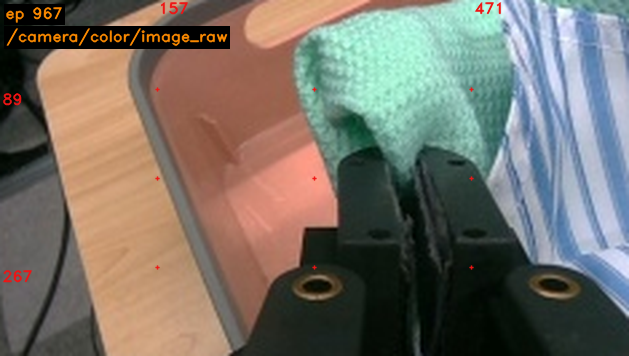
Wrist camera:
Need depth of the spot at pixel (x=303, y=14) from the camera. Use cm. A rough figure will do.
29
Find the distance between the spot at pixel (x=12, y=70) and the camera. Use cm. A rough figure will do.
150
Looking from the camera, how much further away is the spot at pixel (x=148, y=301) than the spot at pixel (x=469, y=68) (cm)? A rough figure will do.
17
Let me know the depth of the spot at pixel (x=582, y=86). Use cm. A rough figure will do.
12
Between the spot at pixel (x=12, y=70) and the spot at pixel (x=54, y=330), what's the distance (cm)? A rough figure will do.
74
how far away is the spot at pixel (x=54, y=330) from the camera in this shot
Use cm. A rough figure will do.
107
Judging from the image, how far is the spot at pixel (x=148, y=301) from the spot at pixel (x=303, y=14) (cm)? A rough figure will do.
16
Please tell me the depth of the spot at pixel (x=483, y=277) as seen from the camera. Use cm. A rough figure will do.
8
